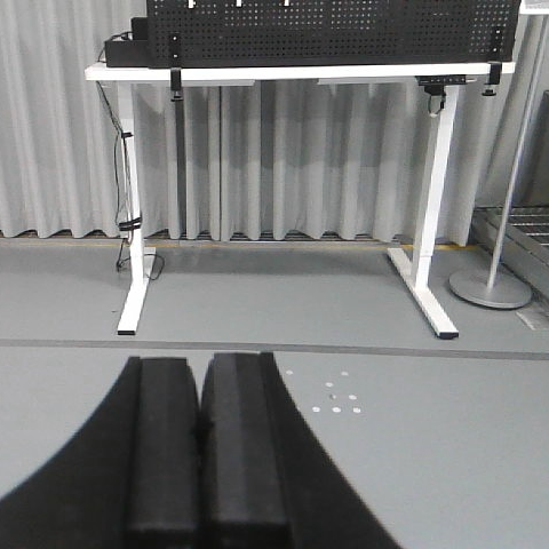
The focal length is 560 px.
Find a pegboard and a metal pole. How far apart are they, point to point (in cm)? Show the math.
Pegboard: pixel (263, 33), depth: about 153.3 cm
Metal pole: pixel (546, 17), depth: about 171.2 cm
Offset across the image: about 88.1 cm
Depth offset = 171.2 - 153.3 = 17.9 cm
Distance = sqrt(offset across the image^2 + depth offset^2) = sqrt(88.1^2 + 17.9^2) = 89.9 cm
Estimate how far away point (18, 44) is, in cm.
226.5
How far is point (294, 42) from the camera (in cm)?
154.1
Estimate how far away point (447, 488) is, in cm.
125.9
